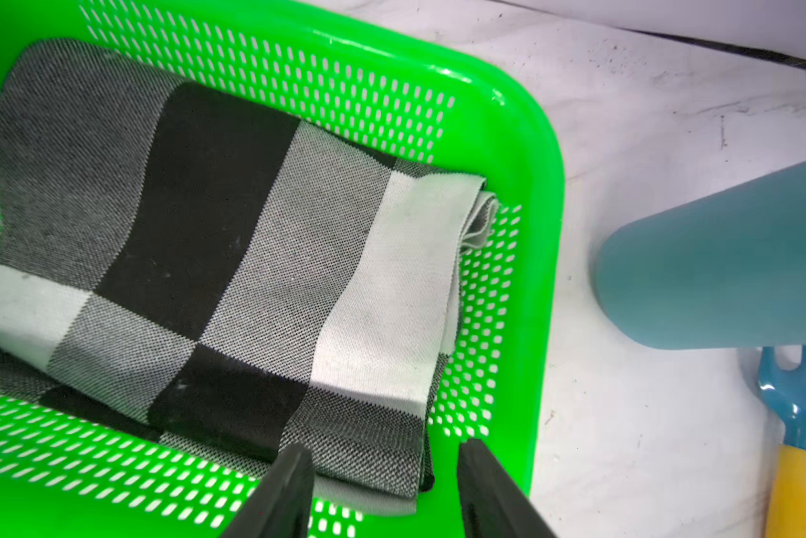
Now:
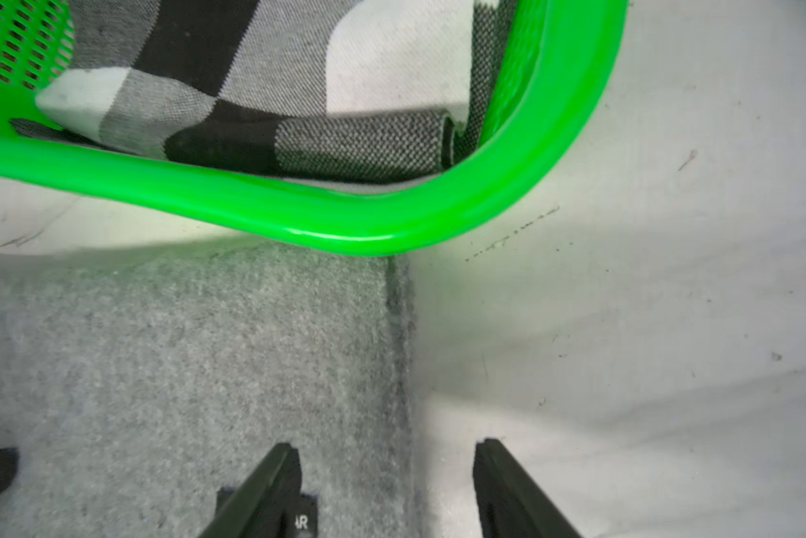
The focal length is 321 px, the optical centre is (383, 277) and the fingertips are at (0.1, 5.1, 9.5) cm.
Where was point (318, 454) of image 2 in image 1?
out of view
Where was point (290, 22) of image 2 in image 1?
[279, 283]
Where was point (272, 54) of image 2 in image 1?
[260, 314]
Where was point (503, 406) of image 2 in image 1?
out of view
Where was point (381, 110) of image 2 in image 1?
[359, 392]
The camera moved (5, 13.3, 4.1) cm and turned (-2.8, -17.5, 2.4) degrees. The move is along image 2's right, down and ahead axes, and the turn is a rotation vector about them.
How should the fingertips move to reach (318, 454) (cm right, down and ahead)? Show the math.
Match in image 1: out of view, so can't triangulate
Depth by eye ≈ 16.9 cm
Right of the camera ≈ -3.4 cm
Down from the camera ≈ 8.7 cm
Offset = (right, down, depth) - fingertips = (-3.4, 8.7, 16.9) - (0.1, 5.1, 9.5) = (-3.5, 3.6, 7.4) cm
Is that point where the fingertips would close? no
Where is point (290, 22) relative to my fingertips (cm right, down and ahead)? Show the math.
Match in image 1: (279, 283)
Lens distortion: small
Without the rotation = (279, 283) rotated by (2.8, 17.5, -2.4) degrees = (380, 269)
Disparity in y = 269 - 22 = 247 px
Pixels from centre = 269 - 277 = -8 px
Depth = (focal length · move down - pixels from centre · move ahead) / disparity = (321 · 13.3 - (-8) · 4.1) / 247 = (4269.3 - (-32.8)) / 247 = 4302.1 / 247 = 17.4 cm
Right of the camera ≈ -5.1 cm
Down from the camera ≈ -12.9 cm
Offset = (right, down, depth) - fingertips = (-5.1, -12.9, 17.4) - (0.1, 5.1, 9.5) = (-5.2, -18.0, 7.9) cm
Is that point where the fingertips would close? no
